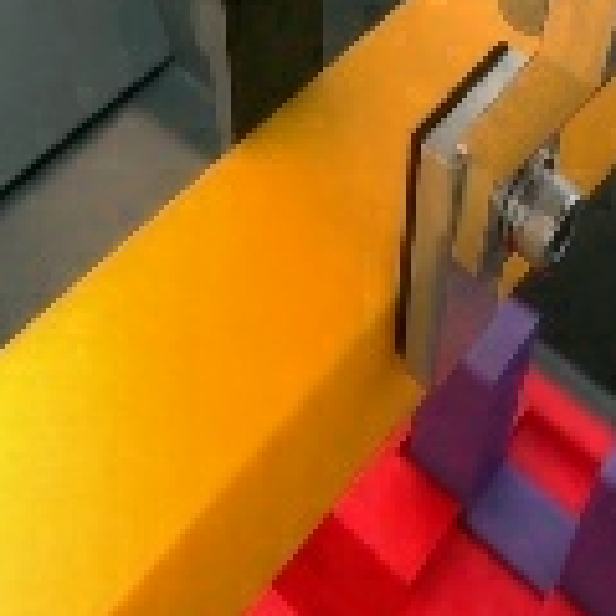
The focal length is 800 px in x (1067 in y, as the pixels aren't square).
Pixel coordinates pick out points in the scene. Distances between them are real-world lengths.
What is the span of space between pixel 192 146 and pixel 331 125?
1.236ft

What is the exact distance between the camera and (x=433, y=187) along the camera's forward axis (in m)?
0.104

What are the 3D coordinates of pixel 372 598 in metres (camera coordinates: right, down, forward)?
(0.026, 0.087, 0.313)

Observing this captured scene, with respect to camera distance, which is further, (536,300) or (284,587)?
(536,300)

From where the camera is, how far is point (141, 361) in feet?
0.369

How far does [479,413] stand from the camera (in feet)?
0.928

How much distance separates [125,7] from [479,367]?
34.9 centimetres

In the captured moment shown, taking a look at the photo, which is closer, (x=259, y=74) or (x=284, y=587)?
(x=259, y=74)

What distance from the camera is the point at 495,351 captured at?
27.9 cm

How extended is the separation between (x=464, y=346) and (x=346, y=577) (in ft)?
0.693

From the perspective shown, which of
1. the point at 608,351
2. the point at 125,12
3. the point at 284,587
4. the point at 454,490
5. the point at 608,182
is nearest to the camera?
the point at 454,490

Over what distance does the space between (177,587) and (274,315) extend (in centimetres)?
3.3

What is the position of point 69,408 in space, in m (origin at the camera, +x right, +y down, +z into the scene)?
(-0.032, 0.010, 0.108)

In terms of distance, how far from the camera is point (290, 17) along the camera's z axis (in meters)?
0.143

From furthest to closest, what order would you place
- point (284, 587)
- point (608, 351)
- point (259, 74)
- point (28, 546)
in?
point (608, 351) → point (284, 587) → point (259, 74) → point (28, 546)

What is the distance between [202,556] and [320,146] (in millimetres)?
57

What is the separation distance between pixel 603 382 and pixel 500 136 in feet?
1.085

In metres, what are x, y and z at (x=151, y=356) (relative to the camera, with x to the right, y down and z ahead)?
(-0.022, 0.005, 0.113)

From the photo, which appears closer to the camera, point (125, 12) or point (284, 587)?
point (284, 587)

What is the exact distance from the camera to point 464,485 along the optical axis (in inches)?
12.04

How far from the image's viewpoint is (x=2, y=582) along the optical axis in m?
0.094

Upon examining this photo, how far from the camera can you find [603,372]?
1.317 feet

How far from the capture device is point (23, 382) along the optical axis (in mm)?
110
